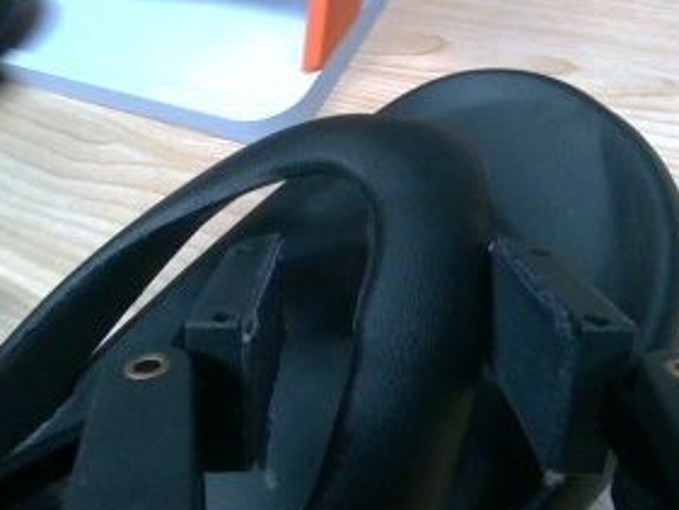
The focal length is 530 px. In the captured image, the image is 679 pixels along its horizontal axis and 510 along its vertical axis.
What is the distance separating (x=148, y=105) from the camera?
0.689ft

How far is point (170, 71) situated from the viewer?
0.216m

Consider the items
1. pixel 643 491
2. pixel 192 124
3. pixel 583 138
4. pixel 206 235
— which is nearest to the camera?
pixel 643 491

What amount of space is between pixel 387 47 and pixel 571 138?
90mm

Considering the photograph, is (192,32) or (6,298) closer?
(6,298)

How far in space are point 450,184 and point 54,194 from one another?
0.170 metres

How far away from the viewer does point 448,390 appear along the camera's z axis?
0.080 metres

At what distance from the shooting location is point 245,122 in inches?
7.52

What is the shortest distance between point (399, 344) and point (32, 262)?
161 millimetres

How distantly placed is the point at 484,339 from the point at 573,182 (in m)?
0.085

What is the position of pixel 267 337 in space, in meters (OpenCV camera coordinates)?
(-0.012, 0.013, 0.084)

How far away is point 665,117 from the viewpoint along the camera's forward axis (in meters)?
0.177

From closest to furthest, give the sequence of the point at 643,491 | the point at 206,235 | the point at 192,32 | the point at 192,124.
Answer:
the point at 643,491, the point at 206,235, the point at 192,124, the point at 192,32

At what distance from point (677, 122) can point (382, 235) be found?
142 millimetres

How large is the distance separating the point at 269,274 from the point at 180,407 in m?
0.032

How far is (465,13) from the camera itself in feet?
0.721

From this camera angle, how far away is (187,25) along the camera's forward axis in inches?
9.08

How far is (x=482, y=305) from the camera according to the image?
0.298 feet

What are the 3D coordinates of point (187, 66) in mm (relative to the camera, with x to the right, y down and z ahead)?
(-63, -78, 216)

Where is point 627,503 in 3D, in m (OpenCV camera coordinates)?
(0.036, 0.031, 0.066)

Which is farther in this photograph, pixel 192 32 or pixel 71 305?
pixel 192 32

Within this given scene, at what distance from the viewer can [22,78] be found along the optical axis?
0.239 metres

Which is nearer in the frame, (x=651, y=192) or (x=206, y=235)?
(x=651, y=192)
